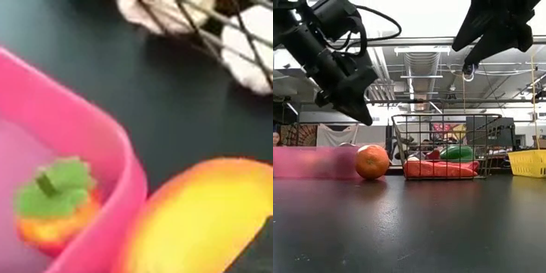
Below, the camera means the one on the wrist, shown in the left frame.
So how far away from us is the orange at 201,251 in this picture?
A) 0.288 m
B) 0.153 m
B) 0.153 m
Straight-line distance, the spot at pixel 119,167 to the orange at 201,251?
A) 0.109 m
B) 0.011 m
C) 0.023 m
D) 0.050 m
D) 0.050 m
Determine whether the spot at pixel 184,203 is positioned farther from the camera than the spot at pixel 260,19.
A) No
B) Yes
A) No
